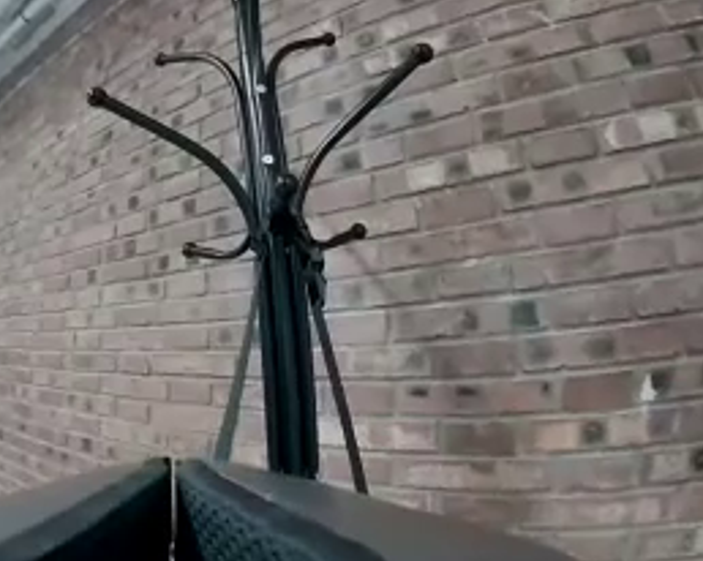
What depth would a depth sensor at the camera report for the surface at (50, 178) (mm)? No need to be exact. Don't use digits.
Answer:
one thousand fifty-seven millimetres
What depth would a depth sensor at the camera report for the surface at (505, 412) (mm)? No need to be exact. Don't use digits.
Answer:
six hundred forty-four millimetres
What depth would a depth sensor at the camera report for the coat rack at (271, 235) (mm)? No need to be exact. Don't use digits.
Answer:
four hundred thirty-two millimetres
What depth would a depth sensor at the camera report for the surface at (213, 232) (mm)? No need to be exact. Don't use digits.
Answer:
eight hundred thirty-one millimetres
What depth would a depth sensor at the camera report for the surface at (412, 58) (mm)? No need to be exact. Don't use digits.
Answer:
four hundred eight millimetres
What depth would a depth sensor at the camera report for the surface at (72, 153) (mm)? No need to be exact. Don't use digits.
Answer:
one thousand thirty-four millimetres
